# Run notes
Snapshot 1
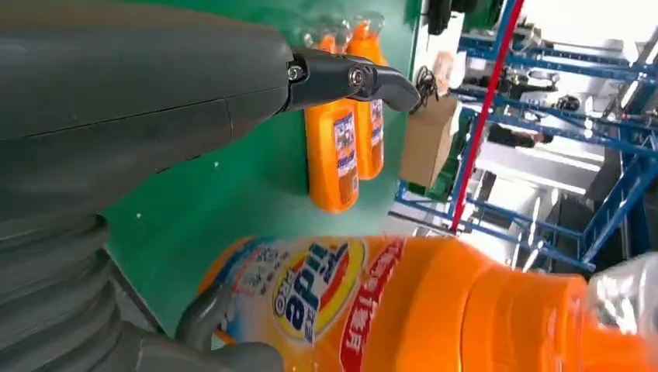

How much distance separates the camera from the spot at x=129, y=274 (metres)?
0.320 meters

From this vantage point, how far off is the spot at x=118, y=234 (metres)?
0.296 meters

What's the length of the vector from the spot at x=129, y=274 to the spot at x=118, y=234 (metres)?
0.049 meters

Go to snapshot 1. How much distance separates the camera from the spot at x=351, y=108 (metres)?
0.468 meters

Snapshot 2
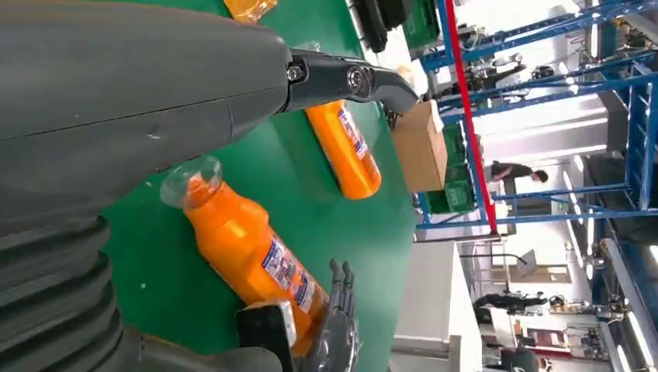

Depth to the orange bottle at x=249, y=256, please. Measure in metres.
0.334 meters

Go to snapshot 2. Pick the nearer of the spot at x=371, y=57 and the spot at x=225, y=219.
the spot at x=225, y=219

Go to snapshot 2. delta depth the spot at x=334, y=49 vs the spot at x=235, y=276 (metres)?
0.370 meters

